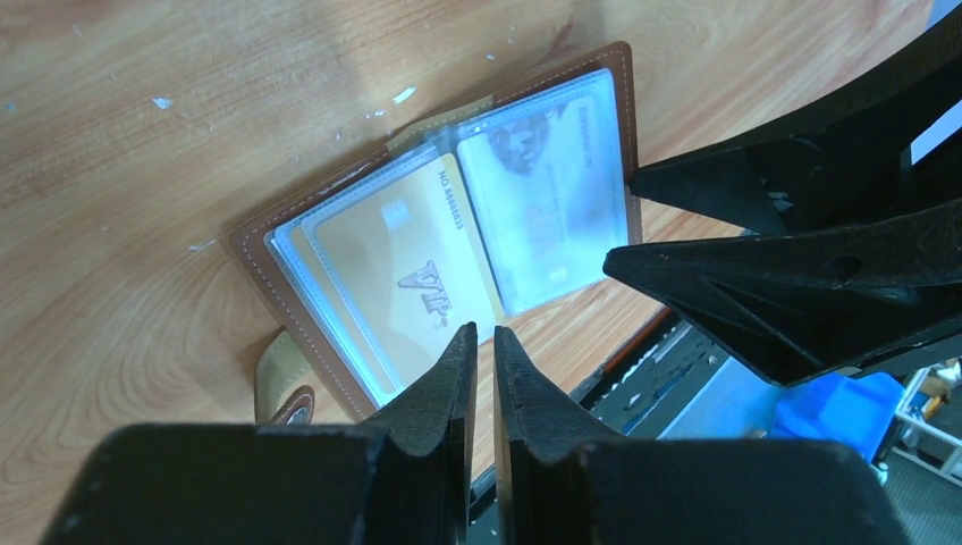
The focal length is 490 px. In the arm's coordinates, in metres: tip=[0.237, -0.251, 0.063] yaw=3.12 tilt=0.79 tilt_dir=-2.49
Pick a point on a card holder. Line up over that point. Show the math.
Card holder: pixel (252, 239)
Where the gripper would land: (407, 281)
Error right in the picture ≈ -0.049 m
Error up in the picture ≈ 0.026 m
Picture right, in the arm's axes = (cos(yaw), sin(yaw)) = (cos(3.12), sin(3.12)) = (-1.000, 0.022)
Picture up, in the arm's axes = (-sin(yaw), cos(yaw)) = (-0.022, -1.000)
Move = error right × picture right + error up × picture up = -0.049 × (-1.000, 0.022) + 0.026 × (-0.022, -1.000) = (0.048, -0.027) m
New position = tip + move = (0.237, -0.251) + (0.048, -0.027) = (0.285, -0.278) m
Length of the move = √(0.048² + (-0.027)²) = 0.055 m
Lined up before the move (within 0.02 m)? 0.055 ≥ 0.02, so no
